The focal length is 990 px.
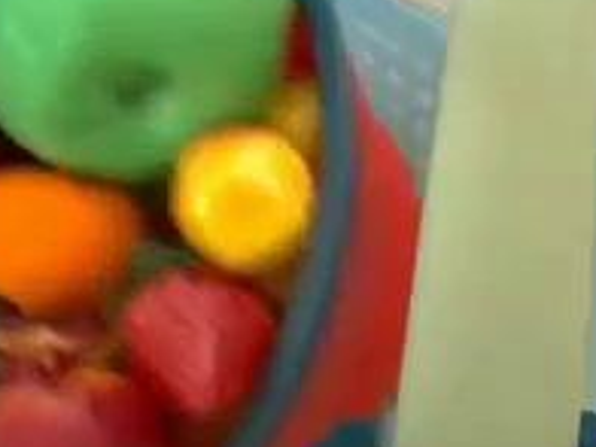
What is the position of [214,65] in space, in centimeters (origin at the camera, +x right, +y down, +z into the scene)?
(-1.7, -3.3, 21.5)

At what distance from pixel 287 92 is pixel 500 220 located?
5.36 inches

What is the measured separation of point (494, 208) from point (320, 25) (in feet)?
0.46

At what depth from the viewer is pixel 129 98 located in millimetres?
215

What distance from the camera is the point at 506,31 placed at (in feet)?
0.34

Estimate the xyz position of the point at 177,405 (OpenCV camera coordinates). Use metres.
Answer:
(-0.024, 0.037, 0.202)

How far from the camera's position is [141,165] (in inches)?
8.82

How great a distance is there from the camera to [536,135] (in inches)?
3.95

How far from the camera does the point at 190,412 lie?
202 mm

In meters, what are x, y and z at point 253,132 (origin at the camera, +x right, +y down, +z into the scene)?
(-0.009, -0.019, 0.219)

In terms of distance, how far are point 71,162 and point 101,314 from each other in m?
0.03

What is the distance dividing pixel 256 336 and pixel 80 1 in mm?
76

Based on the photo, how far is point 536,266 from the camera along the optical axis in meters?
0.10

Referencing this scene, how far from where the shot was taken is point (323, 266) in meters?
0.21

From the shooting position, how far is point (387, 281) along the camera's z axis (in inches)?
10.22

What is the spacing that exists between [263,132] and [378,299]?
61 millimetres

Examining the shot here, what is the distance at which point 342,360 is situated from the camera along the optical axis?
0.23m

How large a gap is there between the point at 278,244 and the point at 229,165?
2.0 cm
